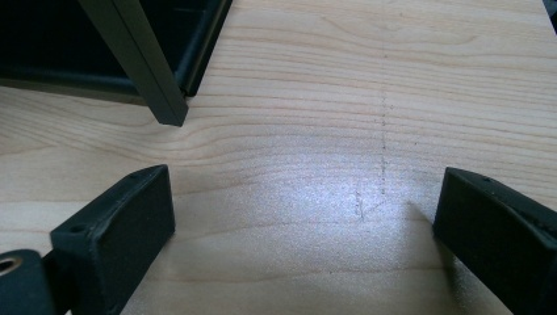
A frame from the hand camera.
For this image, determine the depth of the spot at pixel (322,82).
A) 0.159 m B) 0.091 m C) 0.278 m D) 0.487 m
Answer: A
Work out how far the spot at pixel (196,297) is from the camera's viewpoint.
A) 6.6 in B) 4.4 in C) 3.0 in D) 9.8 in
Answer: B
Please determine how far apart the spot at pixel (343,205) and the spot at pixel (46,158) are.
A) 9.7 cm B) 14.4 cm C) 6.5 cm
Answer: B
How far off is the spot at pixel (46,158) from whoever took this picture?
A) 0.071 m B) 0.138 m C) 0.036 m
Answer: B
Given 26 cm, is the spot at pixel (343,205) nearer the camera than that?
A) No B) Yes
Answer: B
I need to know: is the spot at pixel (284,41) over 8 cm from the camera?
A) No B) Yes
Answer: B
